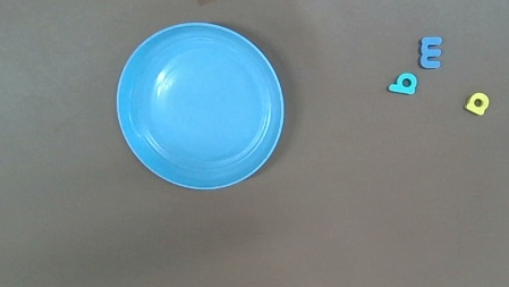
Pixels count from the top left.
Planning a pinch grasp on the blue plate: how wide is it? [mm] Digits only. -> 197
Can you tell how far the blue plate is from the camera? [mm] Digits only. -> 536
